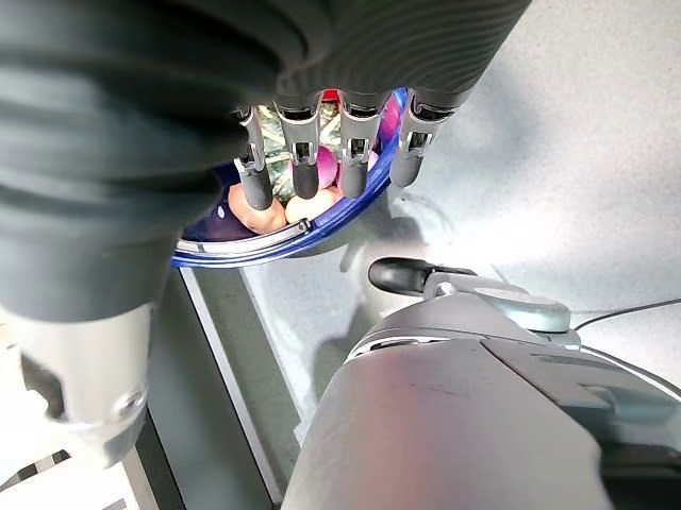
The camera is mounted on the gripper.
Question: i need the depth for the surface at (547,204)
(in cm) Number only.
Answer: 55.9

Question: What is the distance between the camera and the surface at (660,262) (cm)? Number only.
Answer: 51.9

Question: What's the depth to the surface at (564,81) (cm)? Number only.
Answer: 53.7

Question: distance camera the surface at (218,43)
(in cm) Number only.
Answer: 4.6

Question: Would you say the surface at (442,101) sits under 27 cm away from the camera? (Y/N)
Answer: Y.

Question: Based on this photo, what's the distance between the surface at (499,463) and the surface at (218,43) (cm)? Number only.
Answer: 10.5

